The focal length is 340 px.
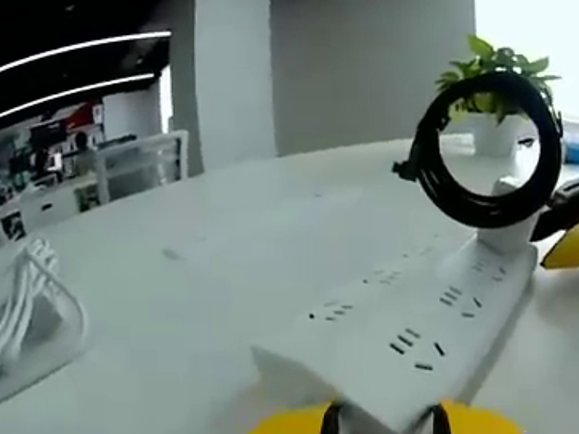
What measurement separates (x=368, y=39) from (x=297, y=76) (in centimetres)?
91.1

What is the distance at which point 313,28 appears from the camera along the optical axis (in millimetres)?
3006

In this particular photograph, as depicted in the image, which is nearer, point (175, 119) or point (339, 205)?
point (339, 205)

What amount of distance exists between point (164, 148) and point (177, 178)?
6.38 inches

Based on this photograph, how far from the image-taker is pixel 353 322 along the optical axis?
14.5 cm

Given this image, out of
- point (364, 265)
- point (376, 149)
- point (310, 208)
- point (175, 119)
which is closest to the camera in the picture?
point (364, 265)

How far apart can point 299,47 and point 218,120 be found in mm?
1267

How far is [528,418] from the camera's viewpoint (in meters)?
0.102

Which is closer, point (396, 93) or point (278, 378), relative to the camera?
point (278, 378)

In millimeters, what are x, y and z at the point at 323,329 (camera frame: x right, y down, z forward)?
(14, 49, 145)

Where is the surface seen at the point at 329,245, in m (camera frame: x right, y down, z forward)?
(0.039, 0.028, 0.333)

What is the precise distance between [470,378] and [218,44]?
9.483ft

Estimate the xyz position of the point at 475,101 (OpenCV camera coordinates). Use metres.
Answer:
(0.485, -0.332, 0.797)

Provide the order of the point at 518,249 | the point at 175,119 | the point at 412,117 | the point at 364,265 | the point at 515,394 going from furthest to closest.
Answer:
1. the point at 175,119
2. the point at 412,117
3. the point at 364,265
4. the point at 518,249
5. the point at 515,394

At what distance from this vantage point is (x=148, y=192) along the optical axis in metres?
0.804

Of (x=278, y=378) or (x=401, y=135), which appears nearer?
(x=278, y=378)

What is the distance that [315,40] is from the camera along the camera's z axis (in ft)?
9.939

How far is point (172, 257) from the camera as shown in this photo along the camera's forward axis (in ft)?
1.183

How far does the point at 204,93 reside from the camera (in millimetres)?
2522

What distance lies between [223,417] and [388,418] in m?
0.083

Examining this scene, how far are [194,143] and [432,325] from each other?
8.883 feet

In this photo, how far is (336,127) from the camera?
10.168 feet

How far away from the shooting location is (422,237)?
1.051 feet
